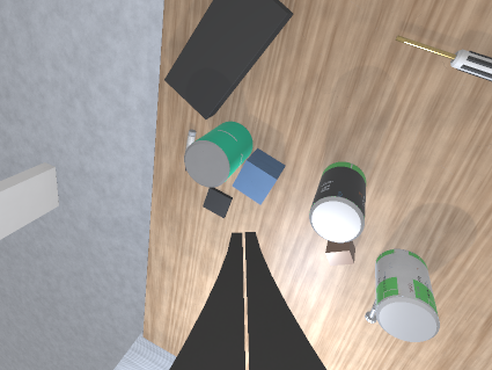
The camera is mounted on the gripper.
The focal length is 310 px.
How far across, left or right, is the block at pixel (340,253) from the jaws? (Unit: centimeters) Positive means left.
-16.3
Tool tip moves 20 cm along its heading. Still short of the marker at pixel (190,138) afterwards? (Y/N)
Y.
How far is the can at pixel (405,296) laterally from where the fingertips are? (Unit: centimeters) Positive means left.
-21.7
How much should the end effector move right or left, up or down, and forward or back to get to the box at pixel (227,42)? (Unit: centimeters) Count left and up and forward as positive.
[1.8, 5.5, 36.9]
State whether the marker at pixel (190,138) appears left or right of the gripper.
left
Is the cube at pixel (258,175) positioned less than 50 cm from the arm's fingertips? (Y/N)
Y.
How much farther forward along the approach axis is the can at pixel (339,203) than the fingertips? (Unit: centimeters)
21.8
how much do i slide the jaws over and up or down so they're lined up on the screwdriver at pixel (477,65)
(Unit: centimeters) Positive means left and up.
[-27.2, 3.7]
